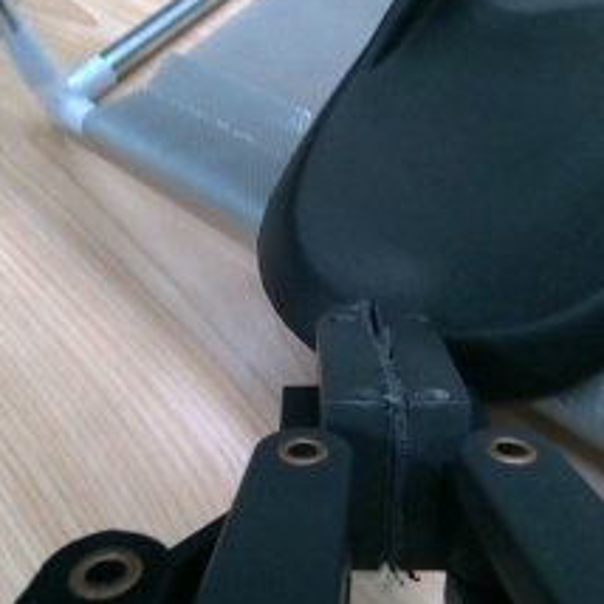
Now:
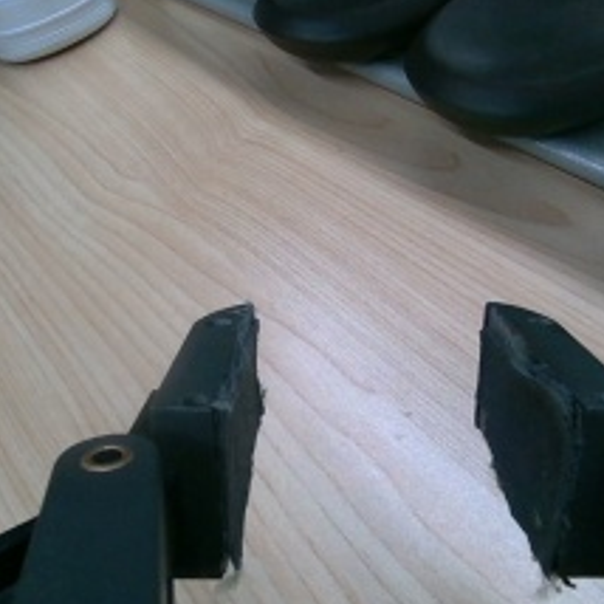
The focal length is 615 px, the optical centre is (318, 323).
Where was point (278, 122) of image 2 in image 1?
hidden
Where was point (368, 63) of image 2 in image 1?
hidden
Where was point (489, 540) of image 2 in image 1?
out of view
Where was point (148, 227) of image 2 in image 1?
out of view
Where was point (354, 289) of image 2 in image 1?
out of view
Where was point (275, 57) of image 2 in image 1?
hidden
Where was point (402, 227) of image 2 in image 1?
out of view
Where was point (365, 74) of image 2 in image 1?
hidden
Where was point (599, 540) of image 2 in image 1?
on the gripper
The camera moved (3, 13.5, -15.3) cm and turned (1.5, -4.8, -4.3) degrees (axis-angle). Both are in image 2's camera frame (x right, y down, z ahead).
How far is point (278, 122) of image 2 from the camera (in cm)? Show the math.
In image 1: hidden, so can't triangulate
Estimated depth ≈ 28.2 cm
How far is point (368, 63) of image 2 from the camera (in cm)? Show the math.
In image 1: hidden, so can't triangulate
Estimated depth ≈ 27.8 cm
